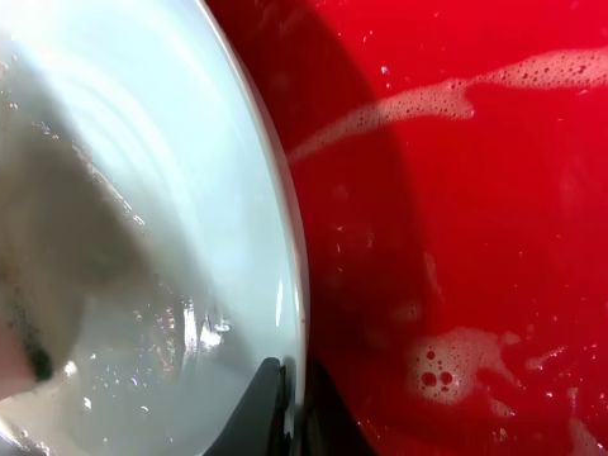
Operator: Say the depth of the spot at pixel (583, 88).
Robot: Approx. 2.7 inches
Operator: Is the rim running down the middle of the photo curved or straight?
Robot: Curved
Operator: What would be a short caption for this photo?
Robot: Soapy white dish against a red surface
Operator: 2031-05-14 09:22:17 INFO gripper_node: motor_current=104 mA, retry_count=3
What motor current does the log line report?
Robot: 104 mA
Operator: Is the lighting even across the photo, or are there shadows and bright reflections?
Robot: Shadows and bright reflections
Operator: Seen from the camera, which is farther off, the spot at pixel (240, 233) or the point at pixel (523, 228)?
Robot: The spot at pixel (240, 233)
Operator: farther from camera: the spot at pixel (536, 119) or the spot at pixel (302, 238)?
Robot: The spot at pixel (302, 238)
Operator: Give the depth of the spot at pixel (561, 127) relative to the camera.
Robot: Approx. 2.8 inches
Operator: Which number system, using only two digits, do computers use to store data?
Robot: Binary
